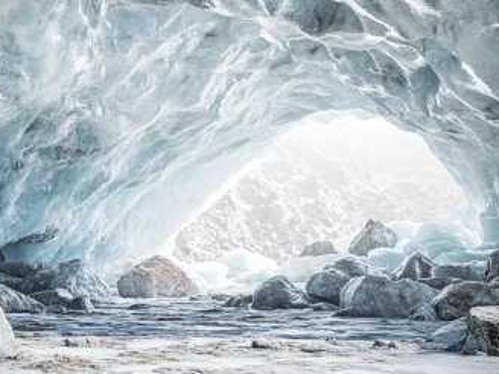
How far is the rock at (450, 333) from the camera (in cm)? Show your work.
Endpoints: (427, 341), (466, 321)
Physical span ~ 31.4 cm
Span in pixels = sqrt((466 - 427)**2 + (341 - 321)**2) = 44 px
Focal length ~ 630 px
Depth = focal length * physical span / span in pixels = 630 * 31.4 / 44 = 449.6 cm
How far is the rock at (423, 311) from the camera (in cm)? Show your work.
Endpoints: (408, 316), (437, 316)
Physical span ~ 33.6 cm
Span in pixels = 437 - 408 = 29 px
Depth = focal length * physical span / span in pixels = 630 * 33.6 / 29 = 729.9 cm
